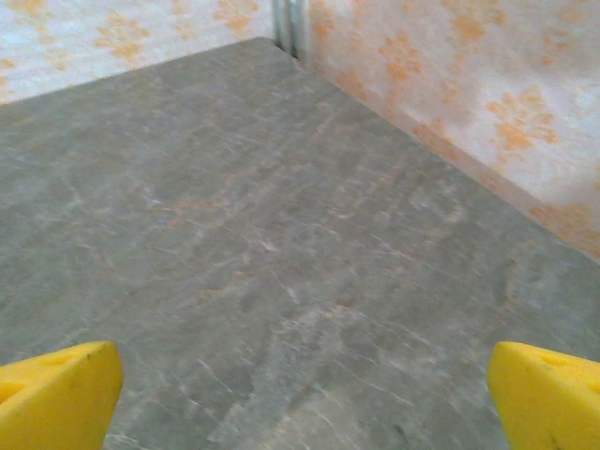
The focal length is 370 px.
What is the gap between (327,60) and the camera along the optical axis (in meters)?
0.485

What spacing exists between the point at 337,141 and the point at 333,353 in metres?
0.198

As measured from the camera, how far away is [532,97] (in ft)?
0.893

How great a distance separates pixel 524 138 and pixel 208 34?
1.283 feet

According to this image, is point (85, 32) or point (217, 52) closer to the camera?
point (85, 32)

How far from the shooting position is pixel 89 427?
0.267ft

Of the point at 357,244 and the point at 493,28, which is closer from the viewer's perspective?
the point at 357,244

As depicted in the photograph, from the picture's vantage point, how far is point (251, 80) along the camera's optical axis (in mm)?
417

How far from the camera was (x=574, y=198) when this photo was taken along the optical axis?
27.4 centimetres

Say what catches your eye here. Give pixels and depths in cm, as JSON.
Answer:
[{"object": "patterned wall", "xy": [487, 85], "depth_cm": 30.0}]

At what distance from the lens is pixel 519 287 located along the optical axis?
223 millimetres

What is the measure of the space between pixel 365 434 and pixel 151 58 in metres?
0.465

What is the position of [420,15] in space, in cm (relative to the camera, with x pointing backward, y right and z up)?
(-33.0, 10.6, 18.7)

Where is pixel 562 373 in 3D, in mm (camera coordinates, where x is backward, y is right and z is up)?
(-73, 52, -30)

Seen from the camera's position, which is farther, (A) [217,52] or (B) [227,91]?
(A) [217,52]

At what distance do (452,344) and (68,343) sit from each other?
0.703ft

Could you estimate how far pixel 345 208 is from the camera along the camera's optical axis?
0.273 metres

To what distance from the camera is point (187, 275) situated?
235 mm
